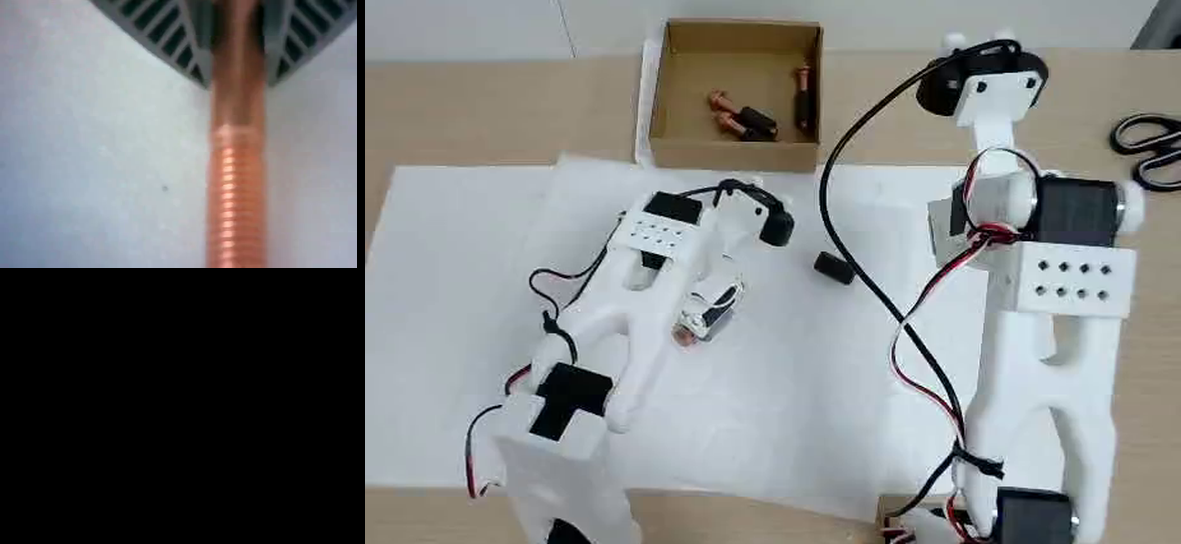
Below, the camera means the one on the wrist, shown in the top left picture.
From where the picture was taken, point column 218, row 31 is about 85 millimeters away.
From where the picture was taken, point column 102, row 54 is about 97 millimeters away.
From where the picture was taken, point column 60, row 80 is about 99 millimeters away.
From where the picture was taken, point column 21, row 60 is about 97 millimeters away.
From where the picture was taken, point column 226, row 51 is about 85 millimeters away.
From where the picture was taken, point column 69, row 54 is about 98 millimeters away.
